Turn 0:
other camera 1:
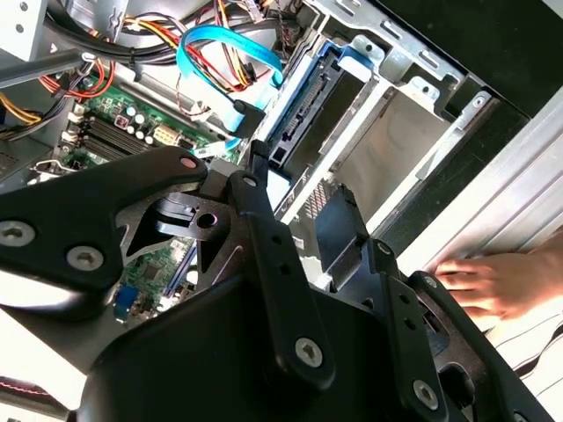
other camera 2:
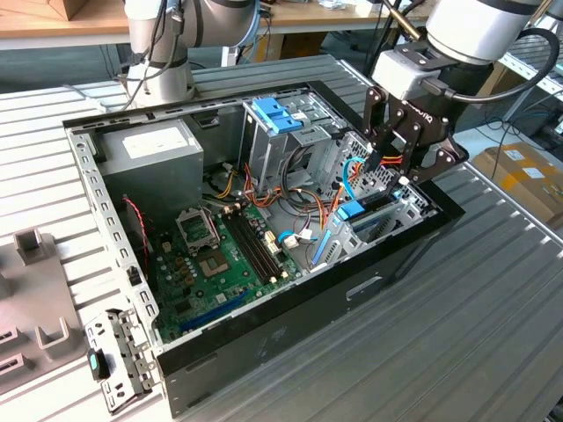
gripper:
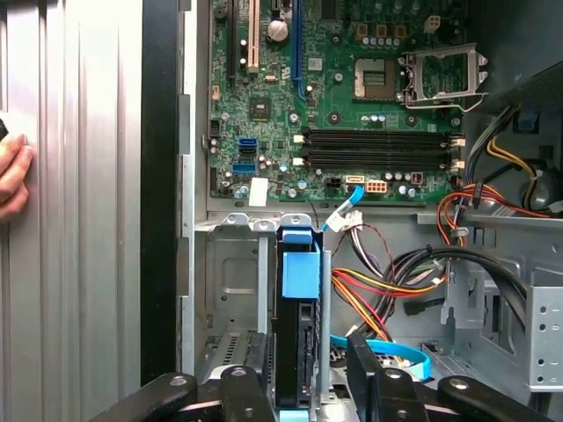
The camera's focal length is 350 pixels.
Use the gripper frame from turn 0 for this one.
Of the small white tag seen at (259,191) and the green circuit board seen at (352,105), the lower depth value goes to the small white tag.
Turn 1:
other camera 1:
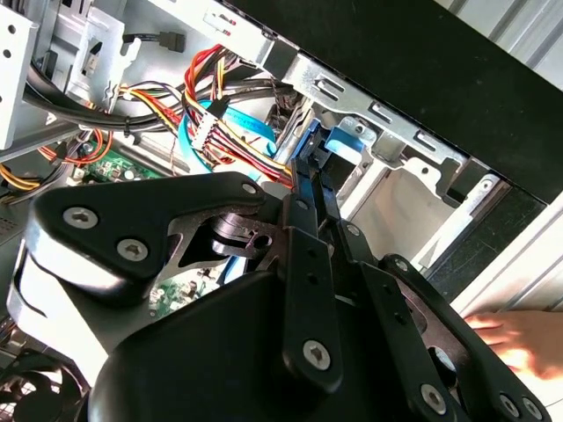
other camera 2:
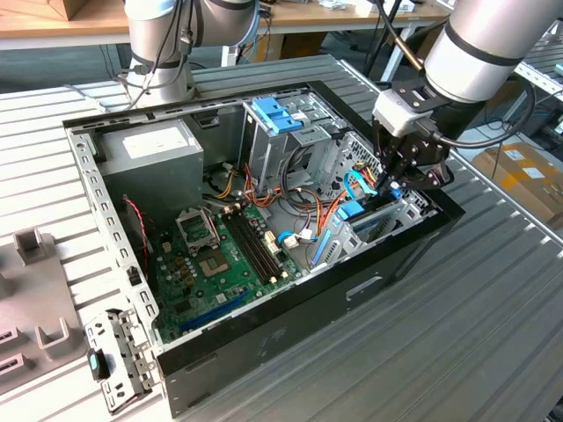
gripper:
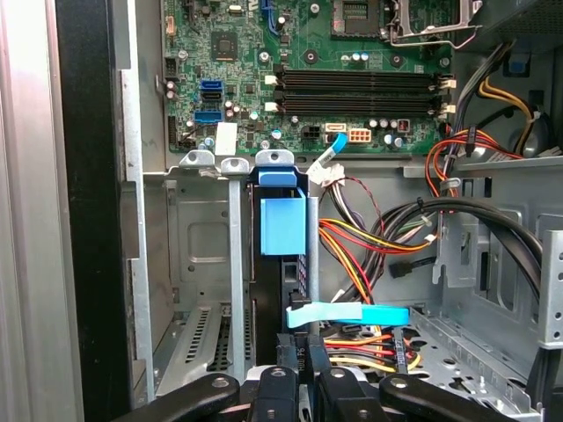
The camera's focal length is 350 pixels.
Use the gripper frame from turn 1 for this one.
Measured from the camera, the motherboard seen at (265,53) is twenty-eight centimetres away.
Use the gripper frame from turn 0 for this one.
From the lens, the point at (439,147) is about thirty-three centimetres away.
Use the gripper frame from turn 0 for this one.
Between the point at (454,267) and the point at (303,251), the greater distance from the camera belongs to the point at (454,267).
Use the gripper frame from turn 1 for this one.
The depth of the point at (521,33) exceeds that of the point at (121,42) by fourteen centimetres.
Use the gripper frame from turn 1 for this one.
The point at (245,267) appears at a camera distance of sixteen centimetres.
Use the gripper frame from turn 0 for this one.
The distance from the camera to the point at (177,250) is eighteen centimetres.
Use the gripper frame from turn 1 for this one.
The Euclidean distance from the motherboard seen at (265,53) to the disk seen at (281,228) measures nineteen centimetres.
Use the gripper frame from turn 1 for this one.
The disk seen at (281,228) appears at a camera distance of sixteen centimetres.
